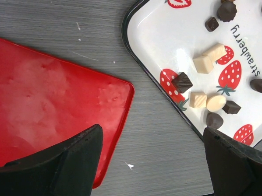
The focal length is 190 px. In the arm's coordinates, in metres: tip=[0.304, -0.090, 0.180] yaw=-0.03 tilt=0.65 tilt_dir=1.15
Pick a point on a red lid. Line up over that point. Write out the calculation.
Red lid: at (36, 96)
Going straight down, the gripper lands at: (124, 90)
Offset right in the picture ≈ -0.128 m
Offset up in the picture ≈ -0.003 m
Picture right, in the arm's axes = (cos(yaw), sin(yaw)) = (cos(-0.03), sin(-0.03)) = (1.000, -0.030)
Picture up, in the arm's axes = (-sin(yaw), cos(yaw)) = (0.030, 1.000)
Move = offset right × picture right + offset up × picture up = -0.128 × (1.000, -0.030) + (-0.003) × (0.030, 1.000) = (-0.128, 0.001) m
Target = tip + move = (0.304, -0.090) + (-0.128, 0.001) = (0.176, -0.089) m
Length of the move = √((-0.128)² + 0.001²) = 0.128 m
Lined up before the move (within 0.02 m)? 0.128 ≥ 0.02, so no
